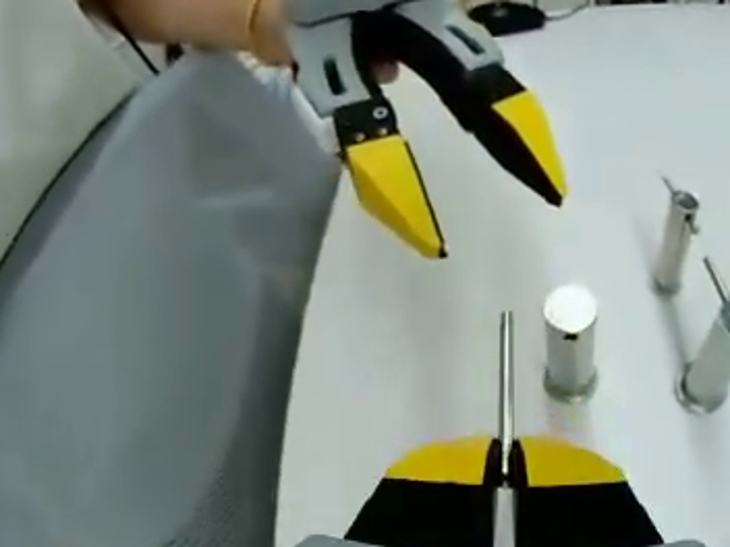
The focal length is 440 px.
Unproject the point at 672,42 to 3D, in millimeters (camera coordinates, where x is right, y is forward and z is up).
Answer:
(309, 332, 250)

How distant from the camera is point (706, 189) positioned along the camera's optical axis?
21.1 centimetres

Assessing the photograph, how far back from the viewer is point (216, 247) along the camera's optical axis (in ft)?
0.97

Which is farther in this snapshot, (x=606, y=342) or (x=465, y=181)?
(x=465, y=181)

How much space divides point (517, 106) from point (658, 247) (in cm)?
12.6

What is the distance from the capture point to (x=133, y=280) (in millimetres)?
244

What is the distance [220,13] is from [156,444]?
0.27 metres

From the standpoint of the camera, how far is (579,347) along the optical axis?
0.14 meters

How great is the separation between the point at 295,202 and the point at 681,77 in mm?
357

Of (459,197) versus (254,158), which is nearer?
(459,197)

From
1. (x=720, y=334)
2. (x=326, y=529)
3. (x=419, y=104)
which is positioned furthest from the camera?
(x=419, y=104)

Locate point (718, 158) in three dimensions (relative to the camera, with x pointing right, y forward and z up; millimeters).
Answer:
(237, 222, 79)

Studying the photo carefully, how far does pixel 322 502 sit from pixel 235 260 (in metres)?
0.18

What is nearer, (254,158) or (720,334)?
(720,334)

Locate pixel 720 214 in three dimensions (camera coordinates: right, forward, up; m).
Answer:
(0.208, 0.196, 0.034)

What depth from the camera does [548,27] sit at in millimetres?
426

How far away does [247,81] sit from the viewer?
319 mm

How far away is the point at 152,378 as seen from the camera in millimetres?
241

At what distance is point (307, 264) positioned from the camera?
0.35m

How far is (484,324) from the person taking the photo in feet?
0.72

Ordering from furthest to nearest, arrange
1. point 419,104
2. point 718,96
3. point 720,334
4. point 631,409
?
point 419,104
point 718,96
point 631,409
point 720,334

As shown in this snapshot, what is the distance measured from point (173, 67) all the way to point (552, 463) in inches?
12.81

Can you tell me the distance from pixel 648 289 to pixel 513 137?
4.52 inches
